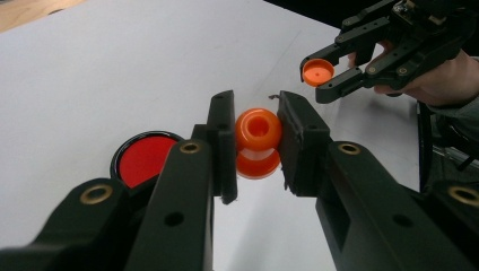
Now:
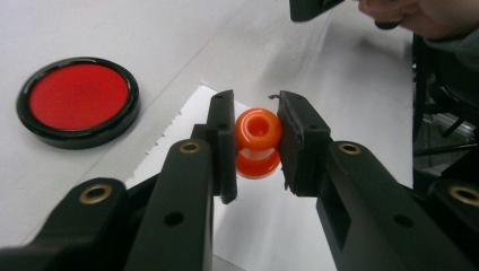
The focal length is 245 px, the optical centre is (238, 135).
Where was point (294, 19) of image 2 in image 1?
[318, 101]
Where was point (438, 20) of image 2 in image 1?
[435, 97]
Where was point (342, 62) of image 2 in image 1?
[356, 124]
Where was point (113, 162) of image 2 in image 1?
hidden
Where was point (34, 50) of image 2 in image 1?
[113, 122]
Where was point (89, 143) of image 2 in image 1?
hidden
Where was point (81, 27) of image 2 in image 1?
[145, 100]
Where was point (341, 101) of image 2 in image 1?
hidden
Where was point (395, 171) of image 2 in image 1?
hidden
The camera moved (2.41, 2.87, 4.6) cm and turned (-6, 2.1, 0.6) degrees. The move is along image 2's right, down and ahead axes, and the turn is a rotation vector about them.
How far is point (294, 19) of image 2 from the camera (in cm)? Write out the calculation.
In image 1: (318, 101)
Lens distortion: small
With the camera's turn undone = (318, 101) rotated by (6, -2.1, -0.6) degrees = (309, 74)
Disparity in y = 74 - 19 = 55 px
Pixels from centre = 74 - 135 = -61 px
Depth = (focal length * move down - pixels from centre * move ahead) / disparity = (245 * 2.87 - (-61) * 4.6) / 55 = (703.15 - (-280.6)) / 55 = 983.75 / 55 = 17.9 cm
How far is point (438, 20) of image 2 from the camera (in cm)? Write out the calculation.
In image 1: (435, 97)
Lens distortion: small
With the camera's turn undone = (435, 97) rotated by (6, -2.1, -0.6) degrees = (424, 70)
Disparity in y = 70 - 20 = 50 px
Pixels from centre = 70 - 135 = -65 px
Depth = (focal length * move down - pixels from centre * move ahead) / disparity = (245 * 2.87 - (-65) * 4.6) / 50 = (703.15 - (-299)) / 50 = 1002.15 / 50 = 20.0 cm
